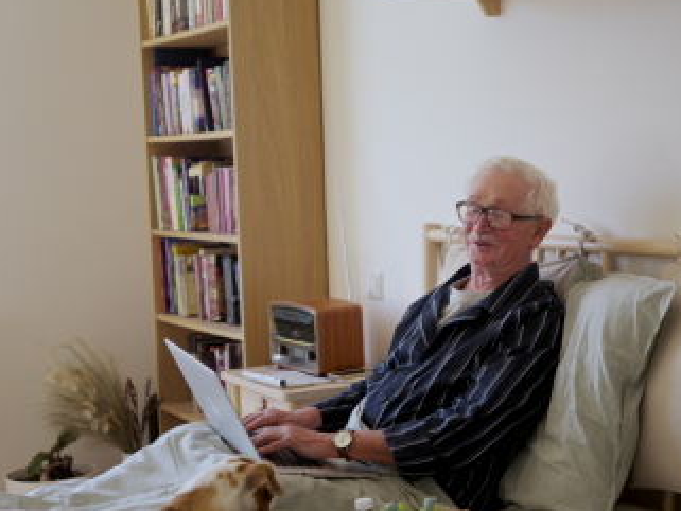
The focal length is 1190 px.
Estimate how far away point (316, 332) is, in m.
3.26
